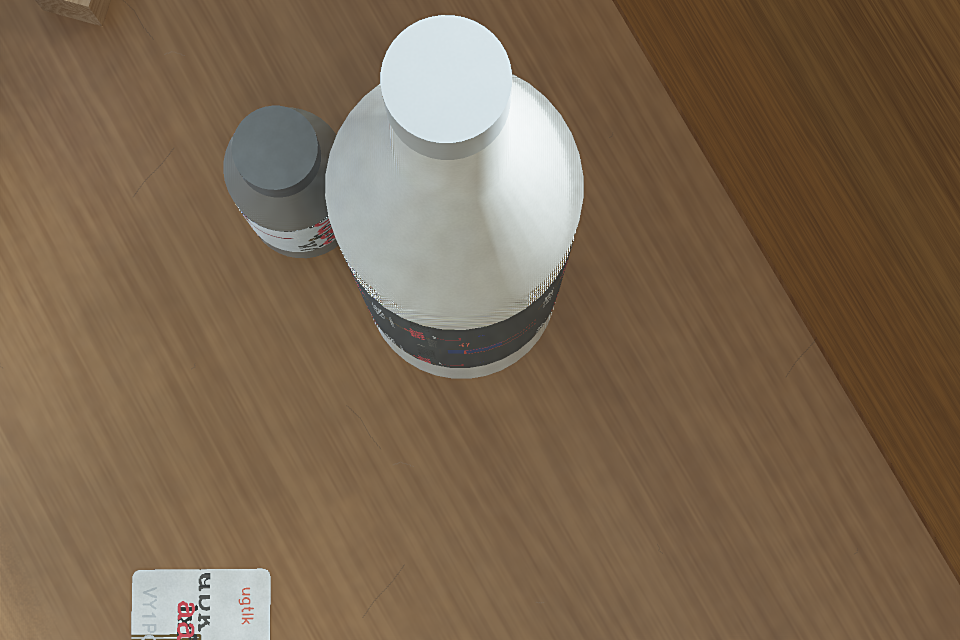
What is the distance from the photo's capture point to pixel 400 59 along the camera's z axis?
393mm

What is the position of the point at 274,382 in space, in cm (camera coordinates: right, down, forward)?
(-8.2, 2.5, 68.5)

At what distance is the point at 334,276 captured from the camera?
27.20 inches

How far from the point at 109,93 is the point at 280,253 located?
0.318 ft

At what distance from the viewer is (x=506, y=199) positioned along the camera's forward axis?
0.462 m

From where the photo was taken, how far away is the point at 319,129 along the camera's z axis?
0.621 m

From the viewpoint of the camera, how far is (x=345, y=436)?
68.2 centimetres

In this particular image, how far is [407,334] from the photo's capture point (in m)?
0.578

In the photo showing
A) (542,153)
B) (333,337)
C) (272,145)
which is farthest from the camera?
(333,337)

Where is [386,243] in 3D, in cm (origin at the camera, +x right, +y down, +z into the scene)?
(-2.6, -2.1, 48.1)

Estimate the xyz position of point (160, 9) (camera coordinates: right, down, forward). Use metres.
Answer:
(-0.131, -0.127, 0.706)

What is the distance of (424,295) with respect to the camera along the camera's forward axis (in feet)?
1.621

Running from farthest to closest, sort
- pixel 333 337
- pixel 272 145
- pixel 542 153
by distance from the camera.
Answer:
1. pixel 333 337
2. pixel 272 145
3. pixel 542 153

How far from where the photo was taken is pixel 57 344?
68.7 centimetres

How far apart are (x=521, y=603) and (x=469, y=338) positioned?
0.157 m

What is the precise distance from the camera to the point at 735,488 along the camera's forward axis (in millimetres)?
679

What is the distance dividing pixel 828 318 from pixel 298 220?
340mm

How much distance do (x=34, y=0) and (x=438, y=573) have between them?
28.6 cm

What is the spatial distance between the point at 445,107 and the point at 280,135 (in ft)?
0.714

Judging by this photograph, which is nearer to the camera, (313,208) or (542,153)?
(542,153)

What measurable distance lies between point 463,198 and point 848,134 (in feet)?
0.932

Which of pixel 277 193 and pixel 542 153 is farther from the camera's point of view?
pixel 277 193
